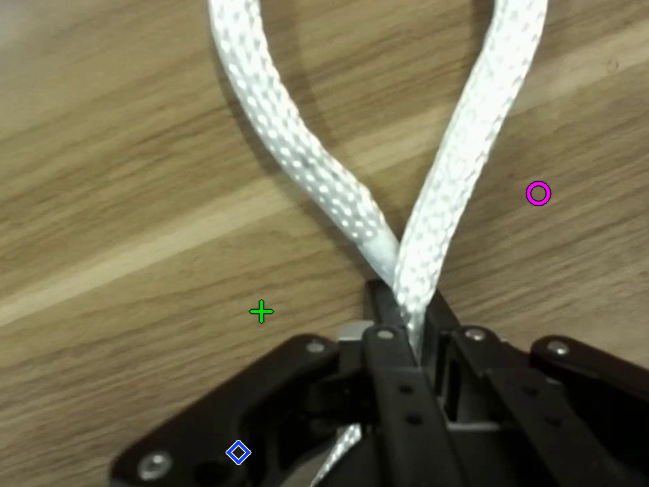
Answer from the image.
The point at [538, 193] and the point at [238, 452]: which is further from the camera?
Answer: Between the point at [538, 193] and the point at [238, 452], the object deeper in the scene is the point at [538, 193].
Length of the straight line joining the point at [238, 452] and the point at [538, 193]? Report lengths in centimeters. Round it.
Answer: The real-world distance between the point at [238, 452] and the point at [538, 193] is approximately 13 cm.
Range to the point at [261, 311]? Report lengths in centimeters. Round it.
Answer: The depth of the point at [261, 311] is 18 cm.
